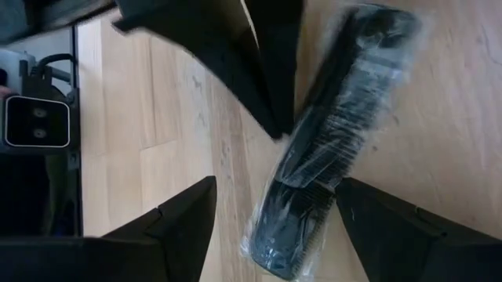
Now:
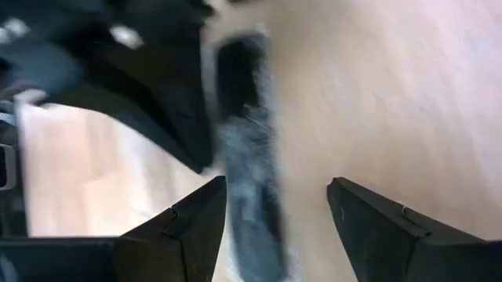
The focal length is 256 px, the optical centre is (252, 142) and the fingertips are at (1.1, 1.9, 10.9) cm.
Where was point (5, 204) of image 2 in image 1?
[60, 162]
